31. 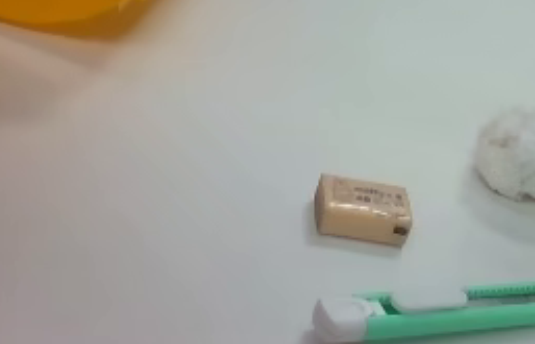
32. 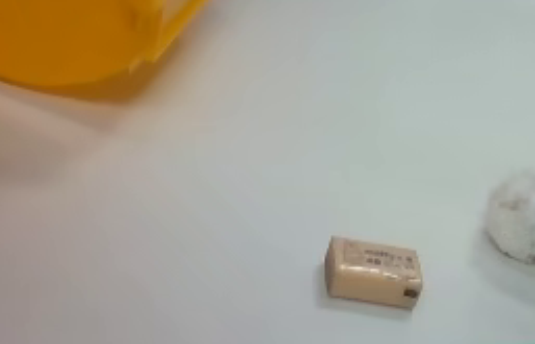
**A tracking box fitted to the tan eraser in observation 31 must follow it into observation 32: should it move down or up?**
Down

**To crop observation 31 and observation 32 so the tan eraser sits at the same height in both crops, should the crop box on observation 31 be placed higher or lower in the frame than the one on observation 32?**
Higher

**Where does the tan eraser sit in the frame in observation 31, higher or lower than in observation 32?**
Higher

